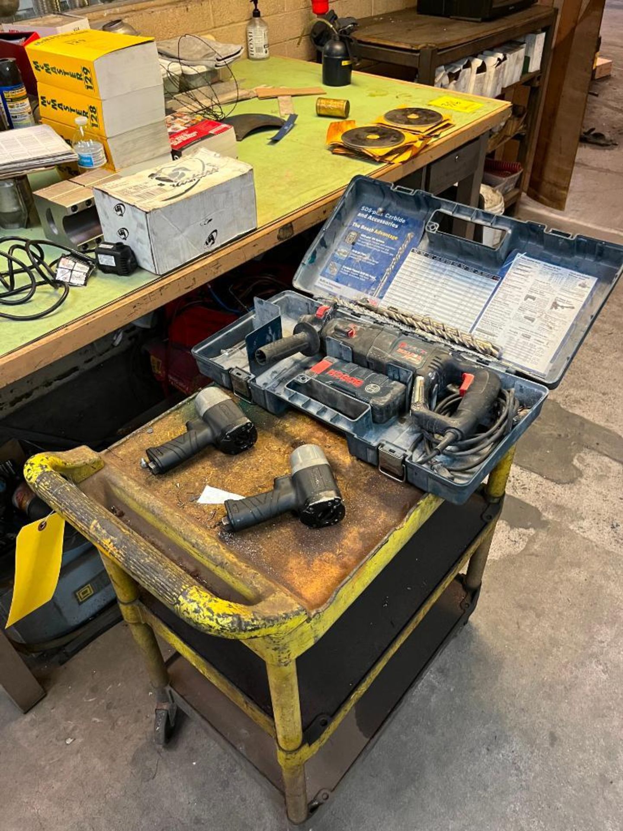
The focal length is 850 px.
Does a 11 centimetres opening suffice to grasp the yellow paper tag seen at <36, 565> across its width? Answer: yep
I need the length of the black impact wrench seen at <292, 494>. Answer: 16 centimetres
Looking at this photo, what's the depth of the black impact wrench seen at <292, 494>? Answer: 117 centimetres
What's the end-to-end length of the yellow paper tag seen at <36, 565>? Answer: 17 centimetres
